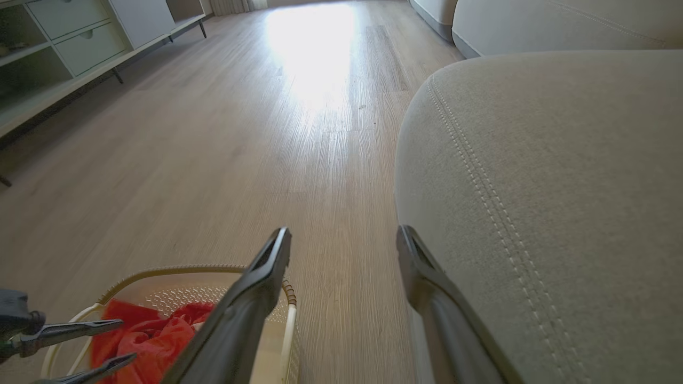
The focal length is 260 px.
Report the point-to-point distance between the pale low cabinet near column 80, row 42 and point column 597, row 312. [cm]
168
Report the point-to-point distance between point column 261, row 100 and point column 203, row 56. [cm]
90
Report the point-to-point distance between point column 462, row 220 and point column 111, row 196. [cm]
93
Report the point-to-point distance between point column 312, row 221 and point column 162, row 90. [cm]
121
